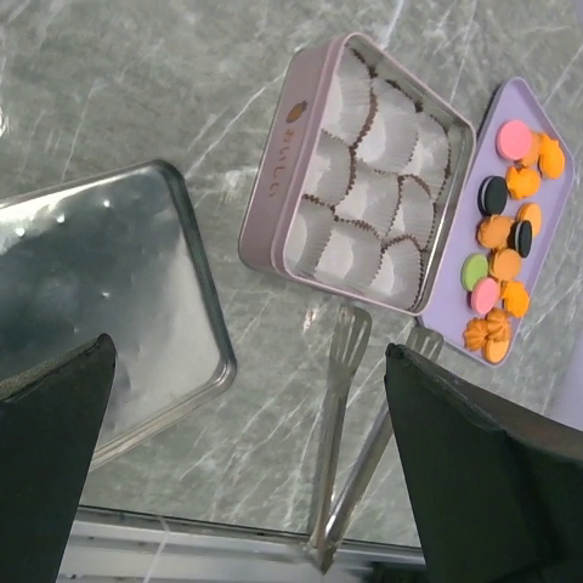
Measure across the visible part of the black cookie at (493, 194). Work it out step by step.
Physical span ≈ 4.2 cm
Edge pixels: (493, 176), (493, 214)
Apparent span = 214 - 176 = 38 px
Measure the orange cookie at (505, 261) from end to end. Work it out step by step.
Physical span ≈ 3.7 cm
Edge pixels: (505, 249), (505, 279)
Apparent span = 279 - 249 = 30 px
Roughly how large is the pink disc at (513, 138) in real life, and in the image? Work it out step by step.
Physical span ≈ 4.8 cm
Edge pixels: (507, 159), (520, 120)
Apparent span = √((520 - 507)² + (159 - 120)²) = 41 px
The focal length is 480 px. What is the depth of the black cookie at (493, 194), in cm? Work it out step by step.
Distance from the camera = focal length × physical span / apparent span = 480 × 4.2 / 38 = 53.1 cm
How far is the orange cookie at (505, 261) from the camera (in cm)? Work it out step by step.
Distance from the camera = focal length × physical span / apparent span = 480 × 3.7 / 30 = 59.2 cm
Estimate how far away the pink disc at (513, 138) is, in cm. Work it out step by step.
Distance from the camera = focal length × physical span / apparent span = 480 × 4.8 / 41 = 56.2 cm
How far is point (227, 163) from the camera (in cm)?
35.6
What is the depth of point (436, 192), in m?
0.454
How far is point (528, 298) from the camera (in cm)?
61.9
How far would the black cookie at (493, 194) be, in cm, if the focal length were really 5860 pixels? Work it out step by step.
Distance from the camera = focal length × physical span / apparent span = 5860 × 4.2 / 38 = 647.7 cm
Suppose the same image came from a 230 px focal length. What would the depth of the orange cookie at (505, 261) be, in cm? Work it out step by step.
Distance from the camera = focal length × physical span / apparent span = 230 × 3.7 / 30 = 28.4 cm
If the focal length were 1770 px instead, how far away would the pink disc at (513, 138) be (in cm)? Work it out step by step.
Distance from the camera = focal length × physical span / apparent span = 1770 × 4.8 / 41 = 207.2 cm
